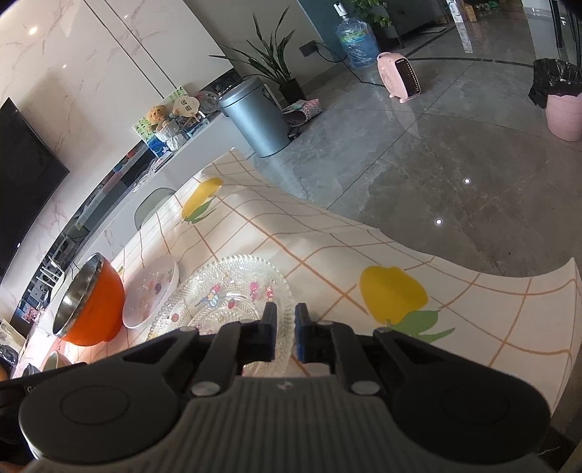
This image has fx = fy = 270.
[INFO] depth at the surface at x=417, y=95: 1064mm
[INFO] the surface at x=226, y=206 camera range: 331mm
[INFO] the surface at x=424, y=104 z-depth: 990mm
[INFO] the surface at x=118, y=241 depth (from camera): 1313mm
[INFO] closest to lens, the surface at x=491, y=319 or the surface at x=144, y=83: the surface at x=491, y=319
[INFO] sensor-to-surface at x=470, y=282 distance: 177mm
